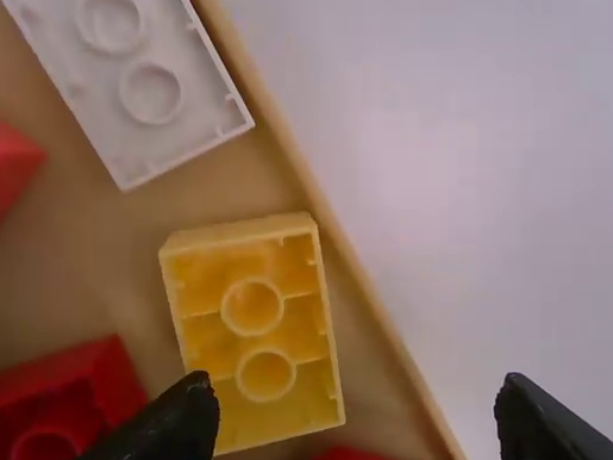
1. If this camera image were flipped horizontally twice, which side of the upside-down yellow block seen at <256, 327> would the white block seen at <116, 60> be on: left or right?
left
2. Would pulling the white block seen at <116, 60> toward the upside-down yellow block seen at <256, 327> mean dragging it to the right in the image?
yes
